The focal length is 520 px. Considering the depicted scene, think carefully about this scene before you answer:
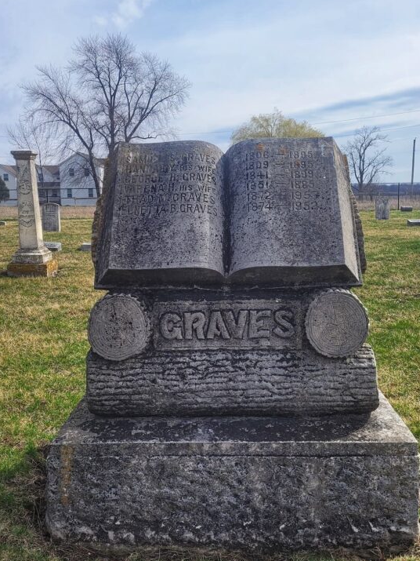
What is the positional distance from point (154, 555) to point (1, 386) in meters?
2.49

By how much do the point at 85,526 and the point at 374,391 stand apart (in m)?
1.49

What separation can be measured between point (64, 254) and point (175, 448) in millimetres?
10882

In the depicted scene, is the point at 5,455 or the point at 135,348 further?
the point at 5,455

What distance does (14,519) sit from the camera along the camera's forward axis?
8.20 feet

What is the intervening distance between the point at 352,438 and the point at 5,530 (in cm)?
166

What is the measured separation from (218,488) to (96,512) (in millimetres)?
569

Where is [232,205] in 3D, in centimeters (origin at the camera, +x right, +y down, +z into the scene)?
(11, -38, 261)

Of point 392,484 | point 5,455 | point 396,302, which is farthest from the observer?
point 396,302

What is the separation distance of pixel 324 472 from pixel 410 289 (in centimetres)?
623

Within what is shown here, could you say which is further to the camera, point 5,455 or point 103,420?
point 5,455

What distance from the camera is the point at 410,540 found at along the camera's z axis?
7.59 feet

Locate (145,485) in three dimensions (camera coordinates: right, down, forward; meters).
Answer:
(-0.29, 0.92, 2.33)

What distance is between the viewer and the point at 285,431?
2.37 meters

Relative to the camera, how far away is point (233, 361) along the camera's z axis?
248 cm

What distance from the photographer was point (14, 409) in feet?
12.6

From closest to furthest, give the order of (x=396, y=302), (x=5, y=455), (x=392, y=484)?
(x=392, y=484), (x=5, y=455), (x=396, y=302)

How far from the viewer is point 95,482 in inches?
91.9

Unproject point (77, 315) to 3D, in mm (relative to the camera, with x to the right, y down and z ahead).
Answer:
(-1741, 452, 6751)

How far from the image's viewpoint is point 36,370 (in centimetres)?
465

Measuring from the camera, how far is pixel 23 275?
9.81 metres

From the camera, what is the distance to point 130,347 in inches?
96.2
